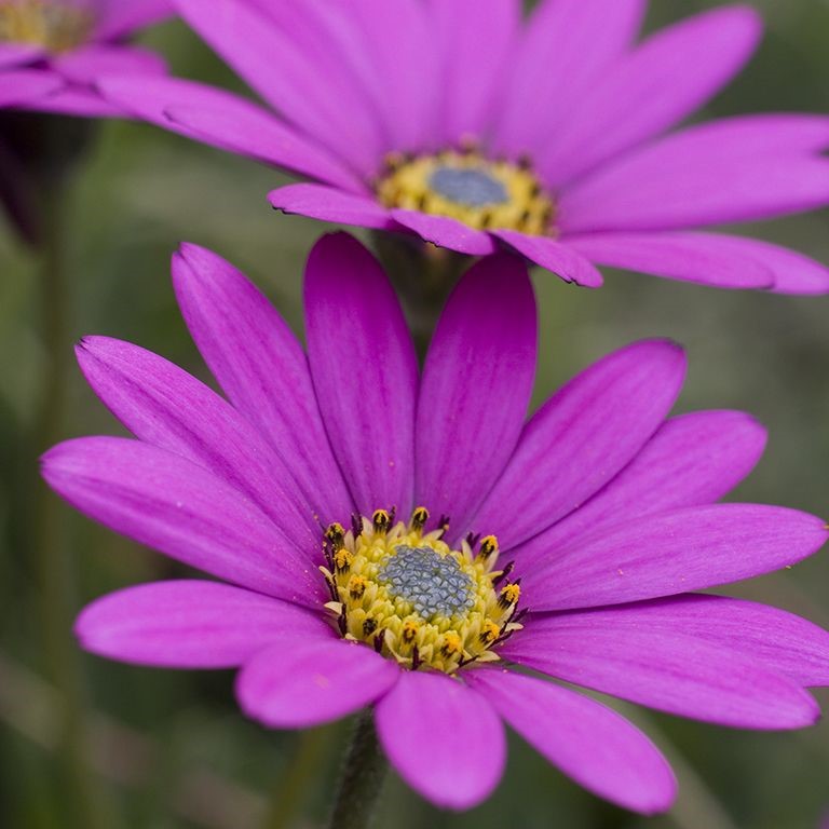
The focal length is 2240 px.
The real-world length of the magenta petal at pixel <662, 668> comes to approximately 0.7 inches.
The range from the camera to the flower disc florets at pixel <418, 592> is 6.0 inches.
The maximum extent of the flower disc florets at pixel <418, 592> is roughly 0.5 inches.
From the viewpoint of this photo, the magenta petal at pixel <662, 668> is 5.3 inches away.
